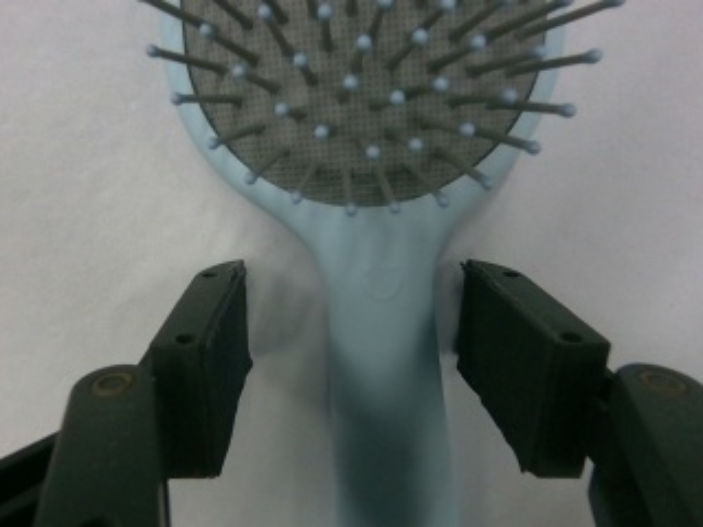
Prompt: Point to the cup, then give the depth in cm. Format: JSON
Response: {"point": null, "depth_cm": null}

Prompt: From where this photo was taken, how far away is the surface at x=552, y=238 in cm? Format: JSON
Response: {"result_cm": 11.3}

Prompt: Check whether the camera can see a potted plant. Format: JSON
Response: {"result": false}

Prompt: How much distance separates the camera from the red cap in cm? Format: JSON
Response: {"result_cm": null}

